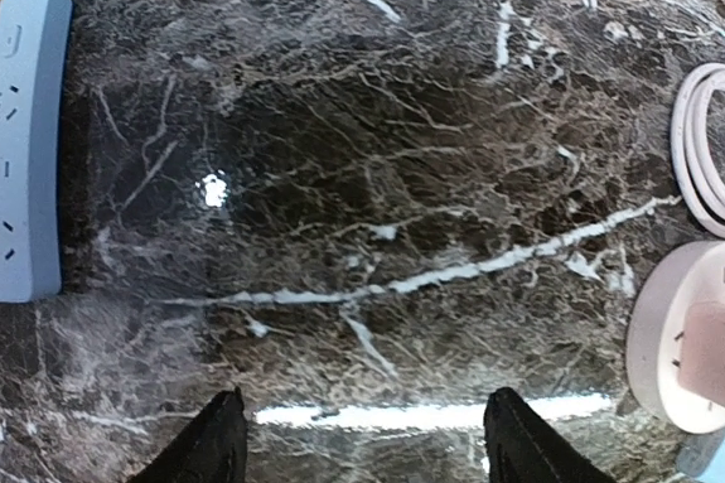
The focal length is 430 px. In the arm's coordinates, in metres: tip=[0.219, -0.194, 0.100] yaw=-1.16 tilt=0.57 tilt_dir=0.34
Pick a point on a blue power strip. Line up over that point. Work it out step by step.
Blue power strip: pixel (18, 145)
Where the gripper would land: (361, 338)
Error right in the image ≈ -0.167 m
Error up in the image ≈ 0.086 m
Image right, in the arm's axes = (cos(yaw), sin(yaw)) = (cos(-1.16), sin(-1.16)) = (0.399, -0.917)
Image up, in the arm's axes = (-sin(yaw), cos(yaw)) = (0.917, 0.399)
Move = error right · image right + error up · image up = -0.167 · (0.399, -0.917) + 0.086 · (0.917, 0.399) = (0.012, 0.187) m
Goal = tip + move = (0.219, -0.194) + (0.012, 0.187) = (0.231, -0.007) m
Length of the move = √(0.012² + 0.187²) = 0.187 m
Lined up before moving (within 0.02 m)? 0.187 ≥ 0.02, so no
